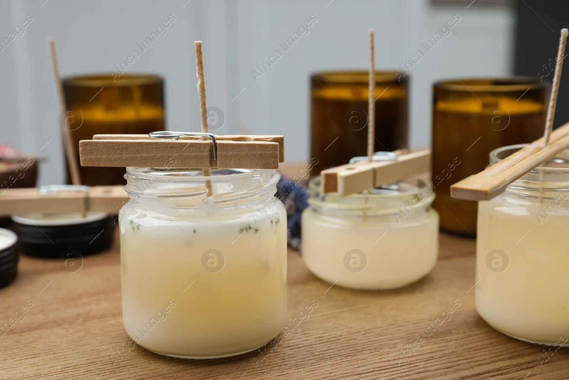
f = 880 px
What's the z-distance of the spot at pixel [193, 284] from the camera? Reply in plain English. The z-distance from the camera to the spot at pixel [193, 284] is 32 centimetres.
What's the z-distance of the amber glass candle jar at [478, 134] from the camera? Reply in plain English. The z-distance from the camera to the amber glass candle jar at [478, 134] is 45 centimetres.
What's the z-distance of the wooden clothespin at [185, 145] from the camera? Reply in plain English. The z-distance from the camera to the wooden clothespin at [185, 145] is 32 centimetres.
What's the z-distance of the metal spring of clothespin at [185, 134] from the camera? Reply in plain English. The z-distance from the camera to the metal spring of clothespin at [185, 134] is 33 centimetres.
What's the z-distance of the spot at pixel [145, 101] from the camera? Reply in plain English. The z-distance from the camera to the spot at pixel [145, 101] is 48 centimetres.
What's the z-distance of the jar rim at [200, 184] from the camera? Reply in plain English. The z-distance from the camera to the jar rim at [200, 184] is 34 centimetres.
